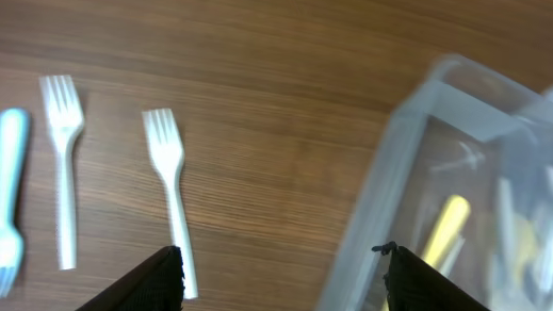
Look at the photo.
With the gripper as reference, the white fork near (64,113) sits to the left.
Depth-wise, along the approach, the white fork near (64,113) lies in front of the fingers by 22.5 cm.
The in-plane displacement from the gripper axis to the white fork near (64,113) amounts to 20.8 cm left and 4.5 cm down.
